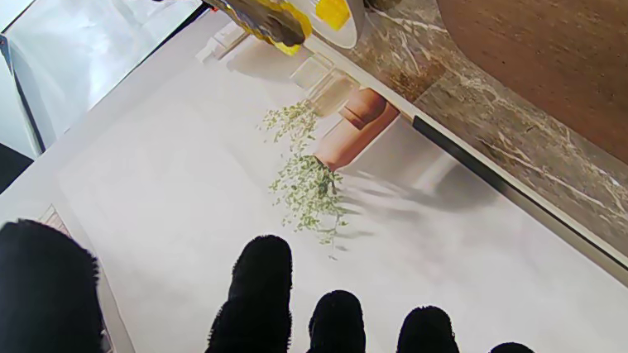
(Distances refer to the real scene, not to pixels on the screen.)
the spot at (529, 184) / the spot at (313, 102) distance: 18.0 inches
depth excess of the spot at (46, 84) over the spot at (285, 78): 67.4 inches
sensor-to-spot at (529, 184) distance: 21.0 inches
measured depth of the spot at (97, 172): 43.6 inches
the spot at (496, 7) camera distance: 12.1 inches
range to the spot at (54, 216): 43.6 inches
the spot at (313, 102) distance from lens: 34.8 inches
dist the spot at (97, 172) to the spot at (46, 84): 76.7 inches
